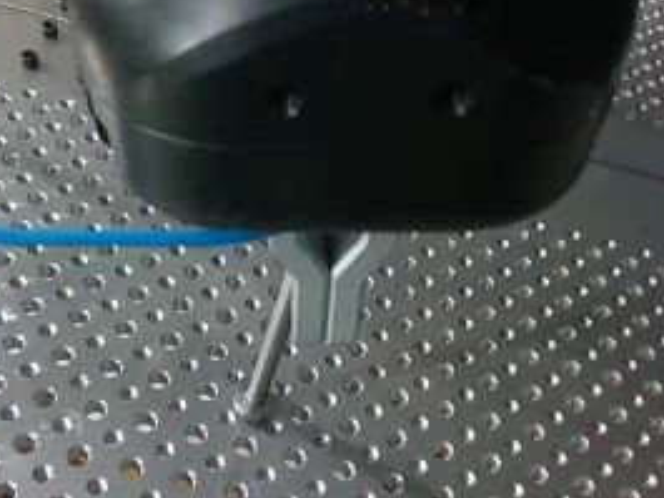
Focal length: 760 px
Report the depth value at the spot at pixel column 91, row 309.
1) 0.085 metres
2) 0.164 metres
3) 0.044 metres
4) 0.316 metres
4
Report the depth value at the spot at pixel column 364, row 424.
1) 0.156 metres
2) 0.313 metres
2
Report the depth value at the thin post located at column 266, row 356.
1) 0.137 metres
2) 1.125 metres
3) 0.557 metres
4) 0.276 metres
4
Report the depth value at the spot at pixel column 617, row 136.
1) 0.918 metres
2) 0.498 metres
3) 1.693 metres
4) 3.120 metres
2
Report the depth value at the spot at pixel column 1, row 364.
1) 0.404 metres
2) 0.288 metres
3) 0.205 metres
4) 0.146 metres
2
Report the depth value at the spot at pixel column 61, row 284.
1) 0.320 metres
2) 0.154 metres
1
